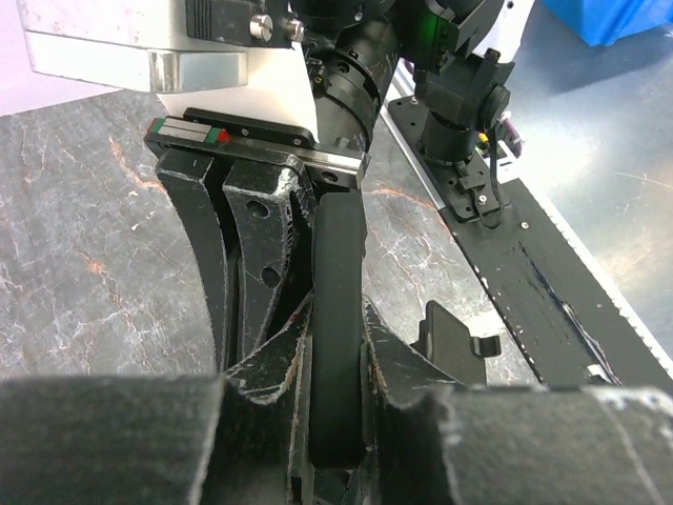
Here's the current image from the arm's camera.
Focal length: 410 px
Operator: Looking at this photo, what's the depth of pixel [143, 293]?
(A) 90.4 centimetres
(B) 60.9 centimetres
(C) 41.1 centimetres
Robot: C
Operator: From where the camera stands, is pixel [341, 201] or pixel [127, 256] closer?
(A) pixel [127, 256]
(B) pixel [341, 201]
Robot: B
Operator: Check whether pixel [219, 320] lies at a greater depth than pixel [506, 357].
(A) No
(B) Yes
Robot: A
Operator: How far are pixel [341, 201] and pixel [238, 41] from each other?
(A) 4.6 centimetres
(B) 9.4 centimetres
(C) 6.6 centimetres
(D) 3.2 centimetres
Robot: A
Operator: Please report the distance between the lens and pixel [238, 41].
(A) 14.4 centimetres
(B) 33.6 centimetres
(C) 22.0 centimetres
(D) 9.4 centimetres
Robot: D
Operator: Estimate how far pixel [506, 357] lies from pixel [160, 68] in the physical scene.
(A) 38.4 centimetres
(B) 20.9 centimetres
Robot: A
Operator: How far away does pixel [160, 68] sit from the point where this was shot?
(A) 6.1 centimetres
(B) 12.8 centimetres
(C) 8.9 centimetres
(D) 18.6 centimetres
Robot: C
